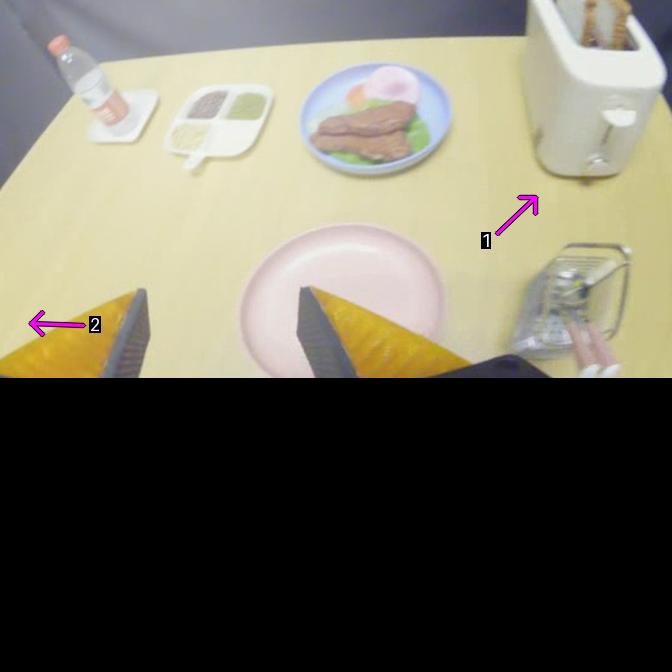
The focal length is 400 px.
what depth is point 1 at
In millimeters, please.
435 mm
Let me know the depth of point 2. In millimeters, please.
387 mm
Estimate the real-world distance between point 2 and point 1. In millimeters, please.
654 mm
